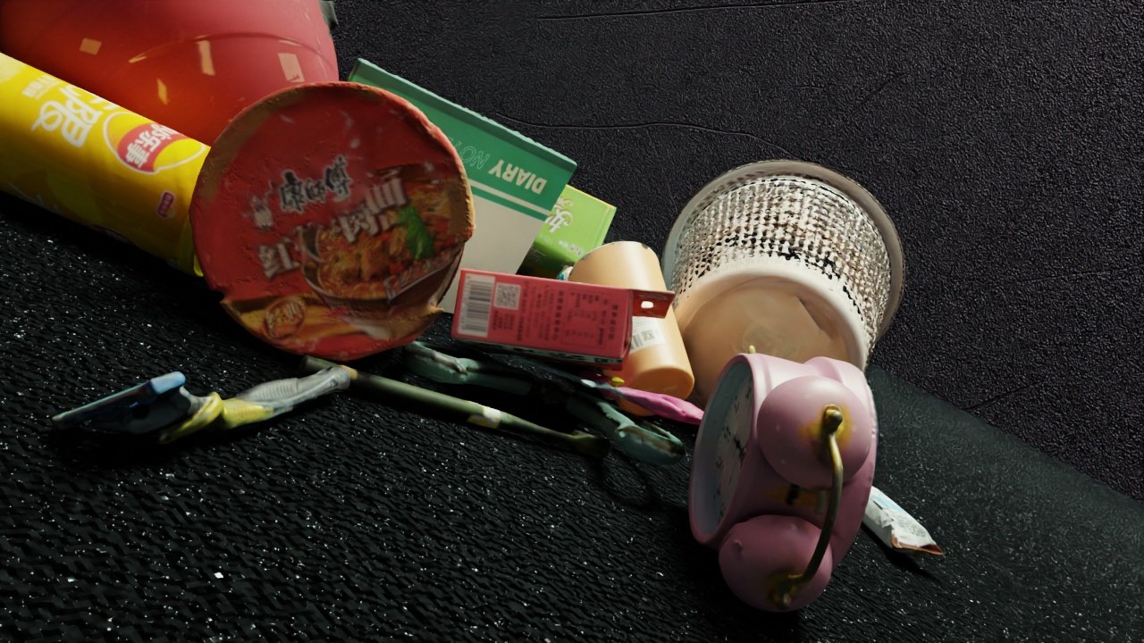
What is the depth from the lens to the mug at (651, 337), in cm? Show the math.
Opposite edges: (612, 242), (677, 397)
Physical span across the view ≈ 12.9 cm
Span in the image = √((677 - 612)² + (397 - 242)²) = 168 px
Focal length ≈ 820 px
Depth = focal length × physical span / span in the image = 820 × 12.9 / 168 = 63.0 cm
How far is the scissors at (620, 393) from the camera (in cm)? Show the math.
Opposite edges: (527, 363), (704, 414)
Physical span across the view ≈ 11.5 cm
Span in the image = √((704 - 527)² + (414 - 363)²) = 184 px
Depth = focal length × physical span / span in the image = 820 × 11.5 / 184 = 51.2 cm
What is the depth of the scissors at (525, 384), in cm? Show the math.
Opposite edges: (403, 346), (684, 453)
Physical span across the view ≈ 17.8 cm
Span in the image = √((684 - 403)² + (453 - 346)²) = 301 px
Depth = focal length × physical span / span in the image = 820 × 17.8 / 301 = 48.5 cm
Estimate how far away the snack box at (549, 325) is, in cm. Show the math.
Opposite edges: (457, 292), (666, 314)
Physical span across the view ≈ 13.4 cm
Span in the image = √((666 - 457)² + (314 - 292)²) = 210 px
Depth = focal length × physical span / span in the image = 820 × 13.4 / 210 = 52.3 cm
